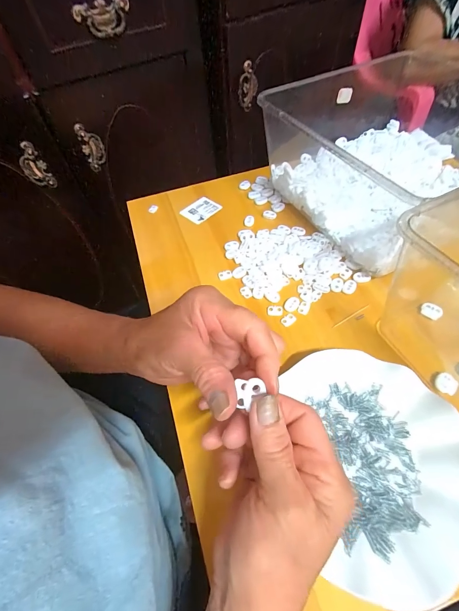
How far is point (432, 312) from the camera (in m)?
0.350
